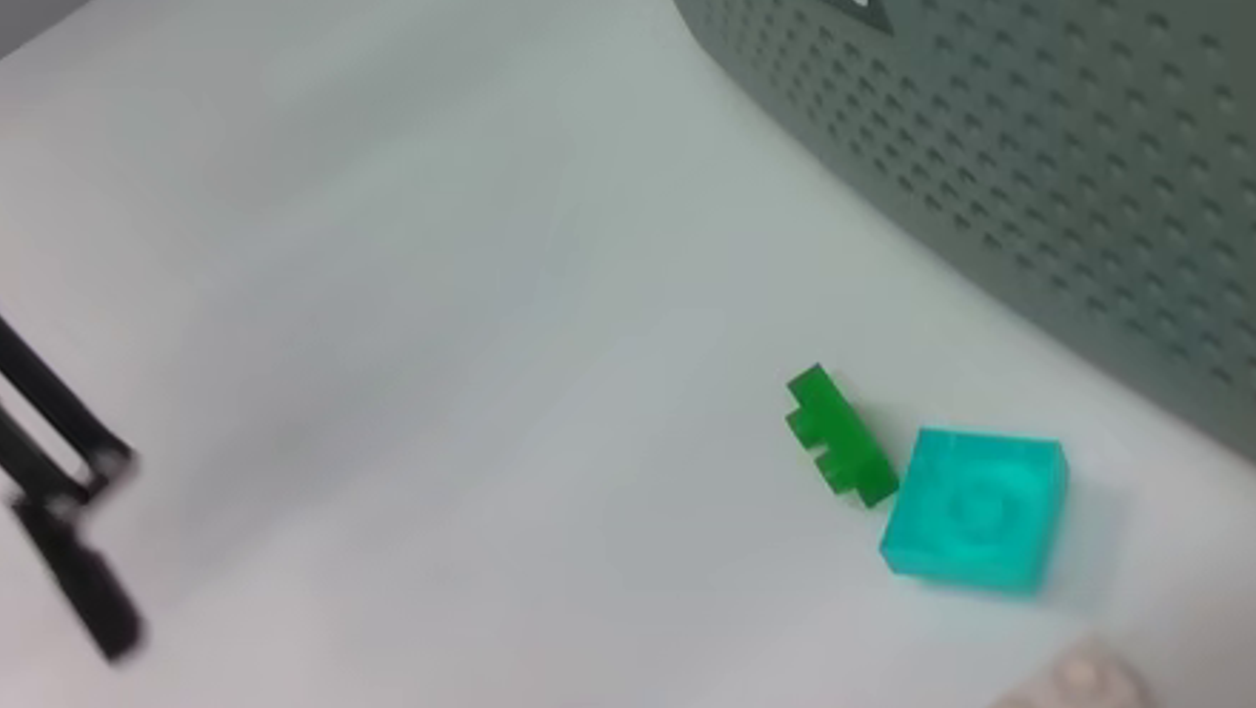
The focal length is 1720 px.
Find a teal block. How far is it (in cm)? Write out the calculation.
Position in the image: (974, 515)
Opposite edges: (901, 494), (1058, 522)
Apparent span = √((1058 - 901)² + (522 - 494)²) = 159 px
Real span ≈ 3.3 cm
Distance from the camera = focal length · real span / apparent span = 1720 · 3.3 / 159 = 35.7 cm
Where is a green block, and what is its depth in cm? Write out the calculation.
Position in the image: (849, 458)
Opposite edges: (796, 381), (878, 501)
Apparent span = √((878 - 796)² + (501 - 381)²) = 145 px
Real span ≈ 3.4 cm
Distance from the camera = focal length · real span / apparent span = 1720 · 3.4 / 145 = 40.3 cm
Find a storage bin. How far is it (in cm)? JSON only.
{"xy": [1186, 58], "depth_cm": 26.3}
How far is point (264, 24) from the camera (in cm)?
65.8
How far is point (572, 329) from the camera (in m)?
0.467
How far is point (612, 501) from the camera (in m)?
0.417
